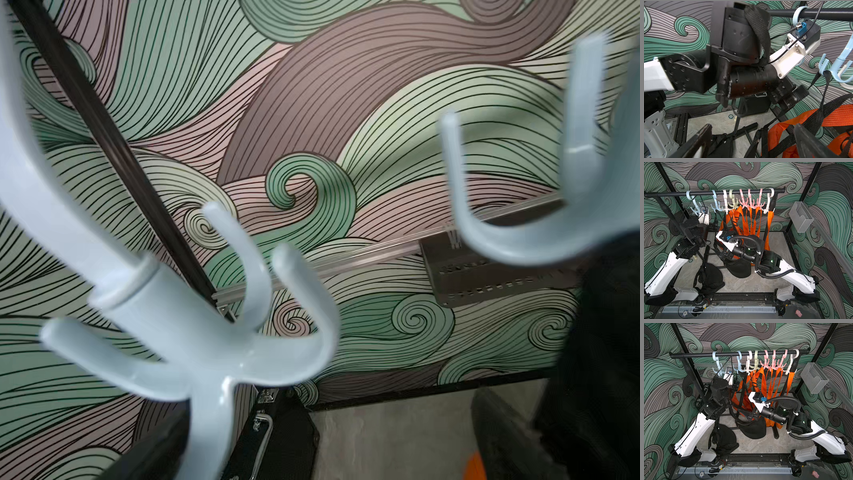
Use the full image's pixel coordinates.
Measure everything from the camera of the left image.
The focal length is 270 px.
The camera sees pixel (85,41) at a depth of 49 cm.
Pixel (331,234) sits 56 cm from the camera.
The camera sees pixel (343,224) at a depth of 55 cm.
The estimated distance from pixel (284,159) to pixel (343,224) is 17 cm.
The range from the camera to pixel (416,339) is 63 cm.
Of pixel (73,293) and pixel (292,426), the one farther from the camera is pixel (292,426).
Pixel (284,159) sits 52 cm from the camera.
Going straight from pixel (85,41) to pixel (292,426) covers 75 cm.
